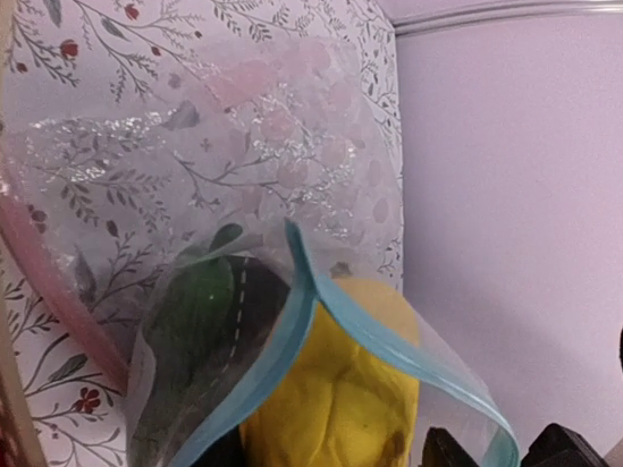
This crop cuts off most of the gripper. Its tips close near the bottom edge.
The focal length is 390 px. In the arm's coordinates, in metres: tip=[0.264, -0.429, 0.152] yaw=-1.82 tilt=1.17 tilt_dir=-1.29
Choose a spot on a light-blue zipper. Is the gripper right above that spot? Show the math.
Light-blue zipper: pixel (393, 347)
Where the gripper would land: (333, 446)
Offset right in the image ≈ -0.004 m
Offset up in the image ≈ 0.030 m
Image right, in the arm's axes = (cos(yaw), sin(yaw)) = (cos(-1.82), sin(-1.82)) = (-0.247, -0.969)
Image up, in the arm's axes = (-sin(yaw), cos(yaw)) = (0.969, -0.247)
Move = offset right × image right + offset up × image up = -0.004 × (-0.247, -0.969) + 0.030 × (0.969, -0.247) = (0.030, -0.004) m
Goal = tip + move = (0.264, -0.429) + (0.030, -0.004) = (0.294, -0.433) m
Length of the move = √(0.030² + (-0.004)²) = 0.030 m
Lined up (within 0.02 m)? 0.030 ≥ 0.02, so no
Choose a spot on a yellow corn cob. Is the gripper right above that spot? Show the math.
Yellow corn cob: pixel (342, 427)
Where the gripper would land: (333, 446)
Offset right in the image ≈ -0.007 m (as if seen from straight overhead; perspective puts the point's pixel right of the landing spot)
Offset up in the image ≈ 0.010 m
Image right, in the arm's axes = (cos(yaw), sin(yaw)) = (cos(-1.82), sin(-1.82)) = (-0.247, -0.969)
Image up, in the arm's axes = (-sin(yaw), cos(yaw)) = (0.969, -0.247)
Move = offset right × image right + offset up × image up = -0.007 × (-0.247, -0.969) + 0.010 × (0.969, -0.247) = (0.011, 0.004) m
Goal = tip + move = (0.264, -0.429) + (0.011, 0.004) = (0.275, -0.425) m
Length of the move = √(0.011² + 0.004²) = 0.012 m
Lined up (within 0.02 m)? 0.012 < 0.02, so yes
